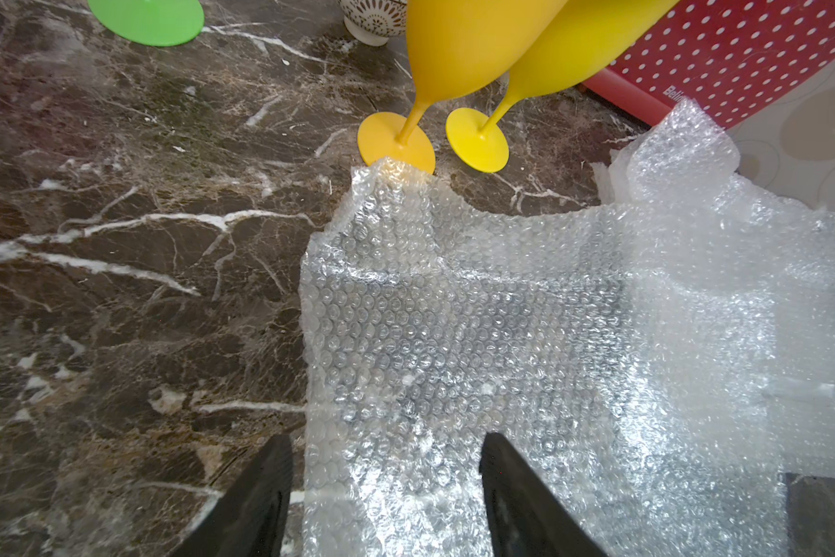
Input: Is the fingertip distance to the yellow goblet at pixel column 602, row 20 shorter than 200 mm?
Output: No
Input: Sideways adjustment for the bubble wrap sheet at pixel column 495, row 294 in mm?
Output: Measured left/right from the fingertips, the bubble wrap sheet sits 92 mm to the right.
Input: Forward distance along the tool axis, fingertips to the bubble wrap sheet in mm?
Output: Moving straight along its axis, the tool tip reaches the level of the bubble wrap sheet after 167 mm.
